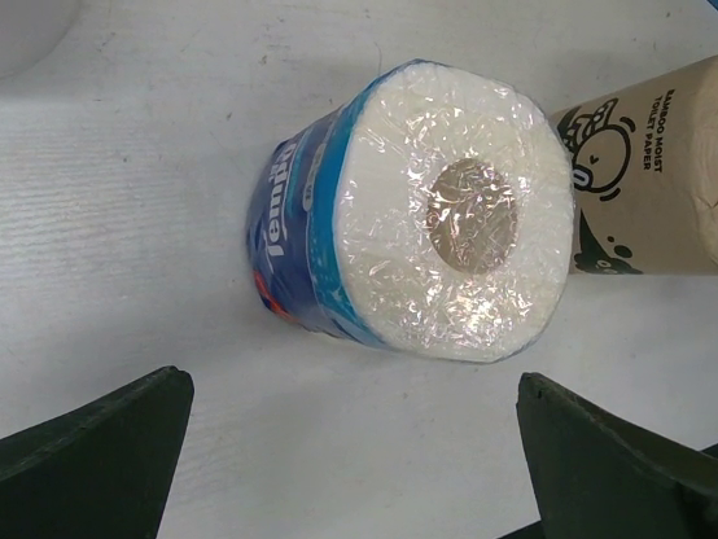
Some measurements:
Suppose the brown-paper-wrapped roll at (661, 136) and the blue-and-white plastic-wrapped paper towel roll at (408, 223) swapped spots. In the image, which side of the brown-paper-wrapped roll at (661, 136) would the blue-and-white plastic-wrapped paper towel roll at (408, 223) then be on: right or left? Answer in JSON.
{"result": "right"}
To slide the brown-paper-wrapped roll at (661, 136) toward the blue-and-white plastic-wrapped paper towel roll at (408, 223), which way should I push it, right or left, from the camera's view? Answer in JSON.
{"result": "left"}
